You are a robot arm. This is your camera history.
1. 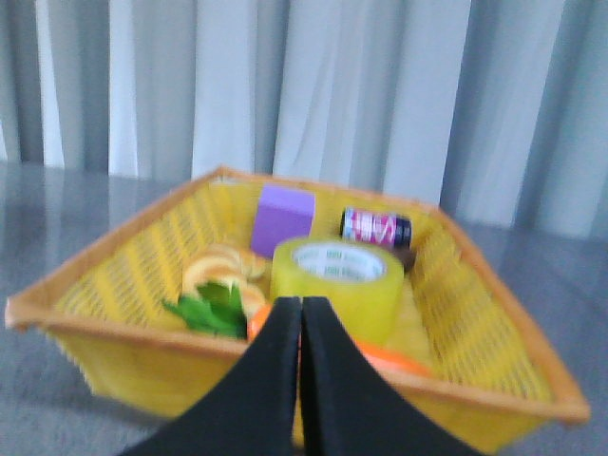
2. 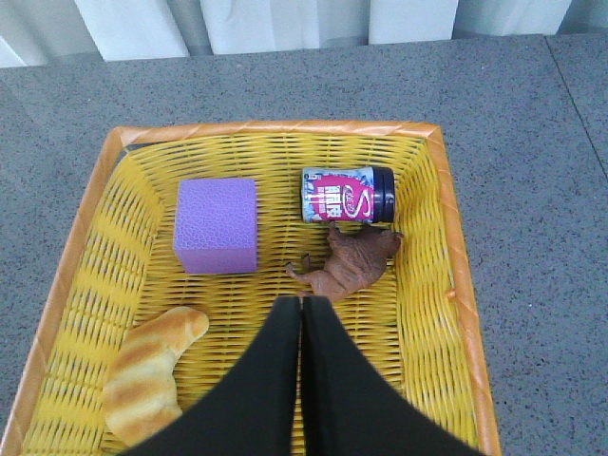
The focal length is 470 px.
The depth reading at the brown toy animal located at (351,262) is 0.371 m.
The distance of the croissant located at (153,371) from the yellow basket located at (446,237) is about 0.231 m.
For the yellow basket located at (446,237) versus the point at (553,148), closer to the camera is the yellow basket located at (446,237).
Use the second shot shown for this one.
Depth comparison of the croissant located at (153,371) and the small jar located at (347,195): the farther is the small jar.
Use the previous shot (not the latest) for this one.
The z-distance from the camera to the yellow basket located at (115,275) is 0.310 m.
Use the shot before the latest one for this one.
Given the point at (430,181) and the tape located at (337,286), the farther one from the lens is the point at (430,181).
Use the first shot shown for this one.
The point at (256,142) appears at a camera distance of 0.766 m.
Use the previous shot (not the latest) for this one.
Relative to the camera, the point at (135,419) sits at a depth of 0.281 m.
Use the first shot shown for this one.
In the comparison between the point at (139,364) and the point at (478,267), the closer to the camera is the point at (139,364).
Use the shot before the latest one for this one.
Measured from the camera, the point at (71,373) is 0.307 m away.
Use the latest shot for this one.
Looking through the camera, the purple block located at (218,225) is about 0.356 m away.
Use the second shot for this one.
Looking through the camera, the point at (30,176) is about 0.468 m away.
